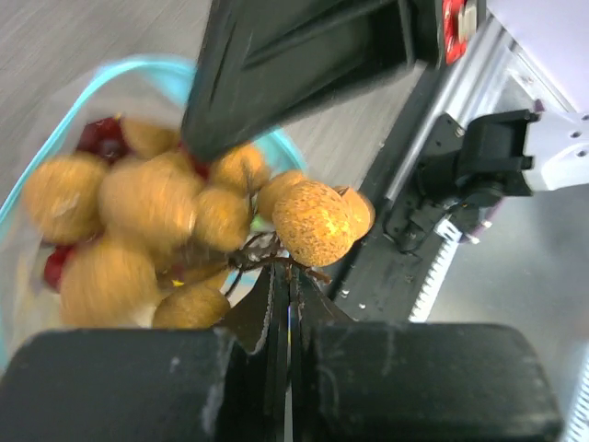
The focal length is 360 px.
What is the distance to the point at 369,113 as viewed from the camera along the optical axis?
0.455m

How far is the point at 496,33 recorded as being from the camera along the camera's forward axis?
1.860ft

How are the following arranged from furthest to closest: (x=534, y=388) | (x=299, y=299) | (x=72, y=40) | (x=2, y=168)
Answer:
(x=72, y=40), (x=2, y=168), (x=299, y=299), (x=534, y=388)

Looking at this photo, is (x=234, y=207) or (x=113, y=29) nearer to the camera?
(x=234, y=207)

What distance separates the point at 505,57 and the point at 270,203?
0.620 m

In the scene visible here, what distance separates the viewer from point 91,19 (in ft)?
1.105

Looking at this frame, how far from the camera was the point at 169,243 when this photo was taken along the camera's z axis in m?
0.113

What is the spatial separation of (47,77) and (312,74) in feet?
1.025

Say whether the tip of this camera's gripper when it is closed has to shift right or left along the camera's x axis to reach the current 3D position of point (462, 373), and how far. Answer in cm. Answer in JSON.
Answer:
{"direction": "right", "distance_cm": 1.8}

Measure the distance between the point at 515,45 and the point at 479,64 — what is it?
99 millimetres

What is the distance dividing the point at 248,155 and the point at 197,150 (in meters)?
0.018

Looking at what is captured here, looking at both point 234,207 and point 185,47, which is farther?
point 185,47

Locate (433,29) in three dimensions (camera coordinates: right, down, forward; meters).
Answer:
(0.040, -0.056, 0.103)

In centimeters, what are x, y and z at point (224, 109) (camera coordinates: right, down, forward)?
(-2.3, -3.6, 11.5)

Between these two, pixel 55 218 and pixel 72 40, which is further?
pixel 72 40

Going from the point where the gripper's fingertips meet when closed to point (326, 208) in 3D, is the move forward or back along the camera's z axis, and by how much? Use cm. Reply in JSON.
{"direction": "back", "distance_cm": 3.7}

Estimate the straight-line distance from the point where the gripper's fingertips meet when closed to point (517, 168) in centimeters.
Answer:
28.5

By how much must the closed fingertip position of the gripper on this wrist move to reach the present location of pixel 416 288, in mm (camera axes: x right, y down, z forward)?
(158, 65, 310)

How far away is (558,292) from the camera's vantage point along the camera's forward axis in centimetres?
57.2

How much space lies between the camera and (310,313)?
0.293 feet

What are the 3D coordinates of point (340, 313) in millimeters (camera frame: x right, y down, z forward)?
(11, 22, 90)

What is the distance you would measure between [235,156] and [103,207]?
4.5 cm

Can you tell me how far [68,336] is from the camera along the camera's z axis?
0.111 ft

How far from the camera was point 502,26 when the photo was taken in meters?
0.573

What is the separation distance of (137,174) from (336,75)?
2.88 inches

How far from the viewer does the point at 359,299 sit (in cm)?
42.8

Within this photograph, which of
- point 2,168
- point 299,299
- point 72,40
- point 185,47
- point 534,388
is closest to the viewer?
point 534,388
